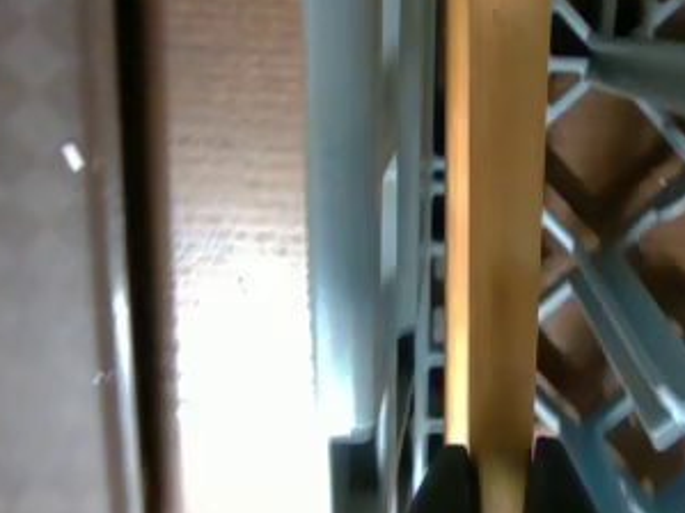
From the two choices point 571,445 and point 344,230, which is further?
point 571,445

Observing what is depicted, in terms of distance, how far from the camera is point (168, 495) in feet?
0.79

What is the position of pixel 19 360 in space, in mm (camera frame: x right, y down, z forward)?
(-89, 29, 232)

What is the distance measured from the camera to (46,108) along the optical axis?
0.682 feet

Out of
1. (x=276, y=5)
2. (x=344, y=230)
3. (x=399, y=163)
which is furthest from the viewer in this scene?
(x=276, y=5)

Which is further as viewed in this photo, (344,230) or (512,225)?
(344,230)

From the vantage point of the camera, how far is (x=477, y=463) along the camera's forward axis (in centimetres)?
9.1

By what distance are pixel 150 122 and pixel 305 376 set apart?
8.2cm

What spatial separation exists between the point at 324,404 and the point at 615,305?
0.07 metres

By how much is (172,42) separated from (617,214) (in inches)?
4.94

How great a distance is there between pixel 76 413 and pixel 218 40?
0.382ft

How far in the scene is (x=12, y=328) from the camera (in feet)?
0.75

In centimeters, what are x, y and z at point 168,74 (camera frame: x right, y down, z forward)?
(-4.3, -4.7, 20.1)

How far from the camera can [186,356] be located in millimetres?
225

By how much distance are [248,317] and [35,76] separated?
83 millimetres

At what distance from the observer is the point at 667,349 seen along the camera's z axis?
129 millimetres

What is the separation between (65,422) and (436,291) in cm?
12.0

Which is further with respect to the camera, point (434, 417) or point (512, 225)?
point (434, 417)

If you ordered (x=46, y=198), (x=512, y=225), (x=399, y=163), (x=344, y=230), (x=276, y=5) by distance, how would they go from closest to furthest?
(x=512, y=225) → (x=344, y=230) → (x=399, y=163) → (x=276, y=5) → (x=46, y=198)

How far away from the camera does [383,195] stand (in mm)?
115

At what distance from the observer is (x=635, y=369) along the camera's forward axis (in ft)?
0.42

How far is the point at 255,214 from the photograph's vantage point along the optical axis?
0.21 m

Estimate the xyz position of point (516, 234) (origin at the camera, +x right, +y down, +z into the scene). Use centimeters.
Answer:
(2.0, -0.2, 8.2)
